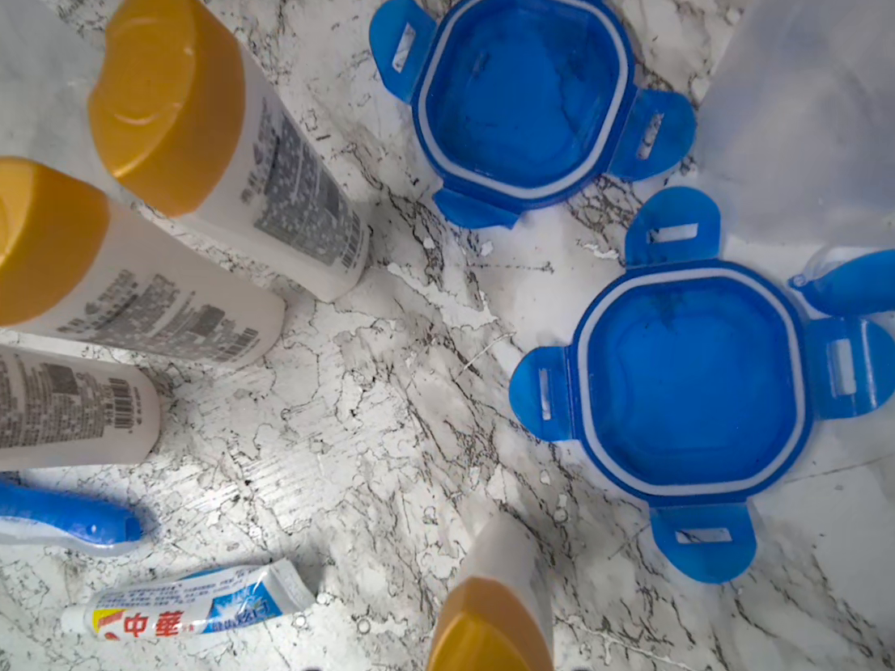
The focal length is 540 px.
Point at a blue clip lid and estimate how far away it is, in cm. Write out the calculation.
Location: (535, 115)
Endpoints: (418, 135), (628, 39)
Size in the image = sqrt((628 - 418)**2 + (135 - 39)**2) = 231 px
True size ~ 8.7 cm
Depth = focal length * true size / size in the image = 540 * 8.7 / 231 = 20.3 cm
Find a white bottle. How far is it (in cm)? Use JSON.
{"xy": [201, 141], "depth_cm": 11.7}
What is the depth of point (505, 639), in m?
0.093
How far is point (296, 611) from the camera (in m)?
0.217
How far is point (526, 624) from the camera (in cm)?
10.0
